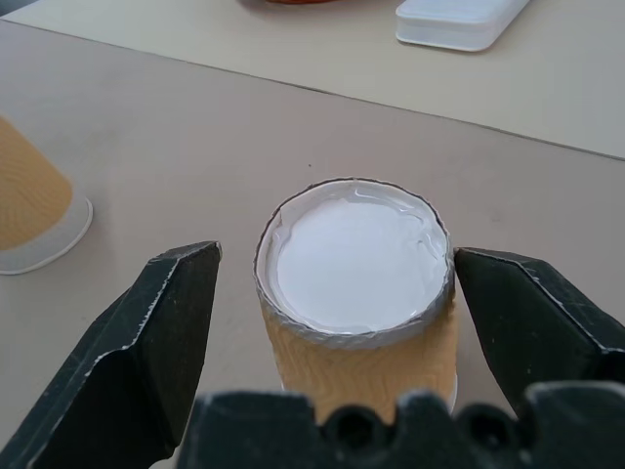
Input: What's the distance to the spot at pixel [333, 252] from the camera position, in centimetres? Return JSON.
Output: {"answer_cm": 10}
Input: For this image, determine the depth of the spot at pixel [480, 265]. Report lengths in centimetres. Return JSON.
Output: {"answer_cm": 9}
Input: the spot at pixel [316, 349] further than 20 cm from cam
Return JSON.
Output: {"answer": false}
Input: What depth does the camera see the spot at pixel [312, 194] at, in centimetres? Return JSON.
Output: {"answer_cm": 11}
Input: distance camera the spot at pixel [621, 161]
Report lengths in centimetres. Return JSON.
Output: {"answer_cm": 21}
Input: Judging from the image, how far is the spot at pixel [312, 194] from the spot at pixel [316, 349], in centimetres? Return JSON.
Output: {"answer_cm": 4}
